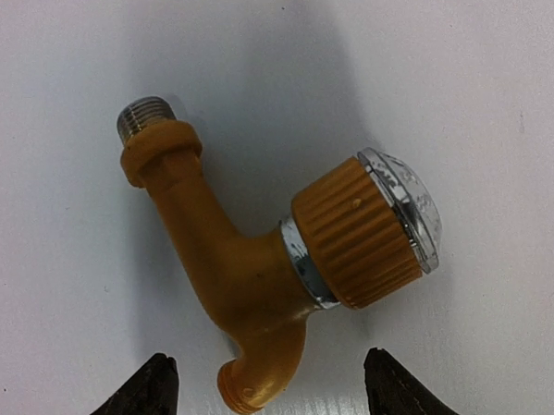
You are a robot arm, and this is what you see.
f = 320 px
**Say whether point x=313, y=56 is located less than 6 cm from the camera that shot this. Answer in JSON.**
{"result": false}

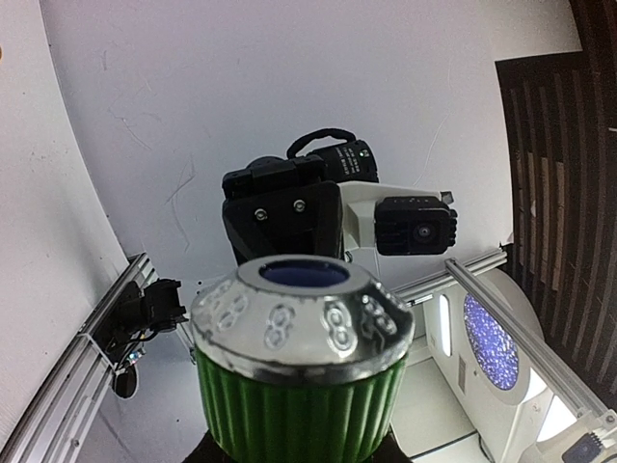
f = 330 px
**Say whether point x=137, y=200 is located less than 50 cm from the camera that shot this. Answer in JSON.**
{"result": false}

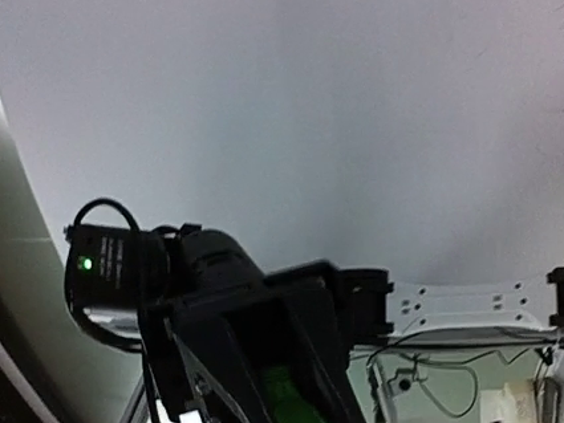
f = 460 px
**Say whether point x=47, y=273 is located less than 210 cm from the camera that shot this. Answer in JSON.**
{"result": true}

